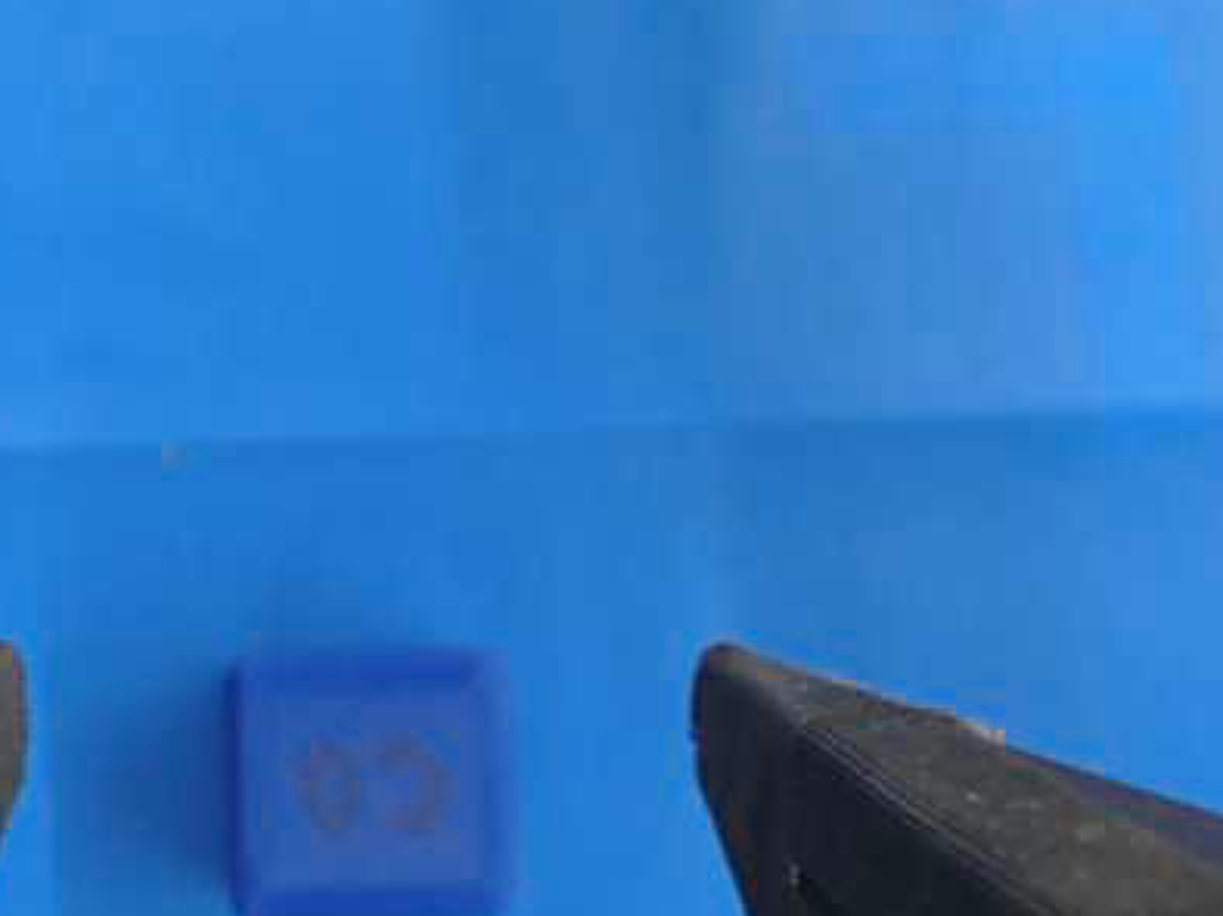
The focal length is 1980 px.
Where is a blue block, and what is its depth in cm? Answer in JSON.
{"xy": [367, 780], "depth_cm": 28.1}
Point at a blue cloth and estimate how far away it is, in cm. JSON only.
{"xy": [361, 197], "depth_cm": 32.7}
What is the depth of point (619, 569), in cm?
32.8
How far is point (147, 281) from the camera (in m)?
0.326
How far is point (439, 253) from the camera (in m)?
0.328
